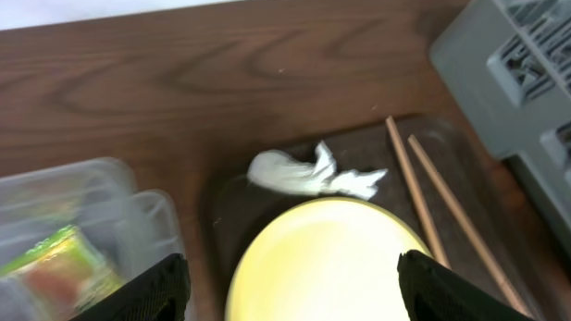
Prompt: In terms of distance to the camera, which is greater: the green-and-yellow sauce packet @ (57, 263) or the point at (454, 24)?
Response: The farther one is the point at (454, 24).

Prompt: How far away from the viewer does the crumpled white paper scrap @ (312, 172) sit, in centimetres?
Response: The crumpled white paper scrap @ (312, 172) sits about 28.7cm away.

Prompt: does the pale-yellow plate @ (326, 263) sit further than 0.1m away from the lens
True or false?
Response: True.

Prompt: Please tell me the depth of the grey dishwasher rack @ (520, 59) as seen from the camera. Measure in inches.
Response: I'd estimate 11.2in.

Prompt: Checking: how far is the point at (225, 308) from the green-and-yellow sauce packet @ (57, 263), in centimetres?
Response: Close to 13.5cm.

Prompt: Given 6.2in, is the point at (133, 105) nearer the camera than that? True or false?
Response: False.

